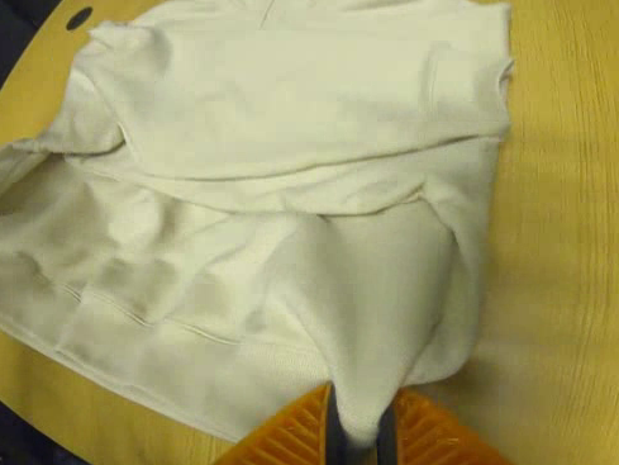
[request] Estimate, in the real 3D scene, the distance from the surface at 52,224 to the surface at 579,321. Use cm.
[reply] ~41.5 centimetres
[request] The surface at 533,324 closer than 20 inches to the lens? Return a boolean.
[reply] true
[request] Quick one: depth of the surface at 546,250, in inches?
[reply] ~9.6 inches
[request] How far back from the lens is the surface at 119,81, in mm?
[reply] ~347 millimetres
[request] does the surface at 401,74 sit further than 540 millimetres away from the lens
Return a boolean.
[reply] false
